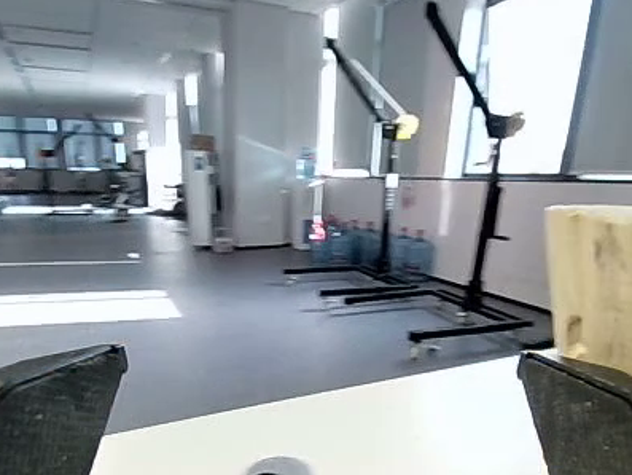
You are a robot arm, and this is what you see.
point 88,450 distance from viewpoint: 8.5 centimeters
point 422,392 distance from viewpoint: 51.6 centimeters
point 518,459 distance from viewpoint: 38.9 centimeters
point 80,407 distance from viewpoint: 8.1 centimeters
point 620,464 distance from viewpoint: 6.0 centimeters
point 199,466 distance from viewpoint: 38.1 centimeters
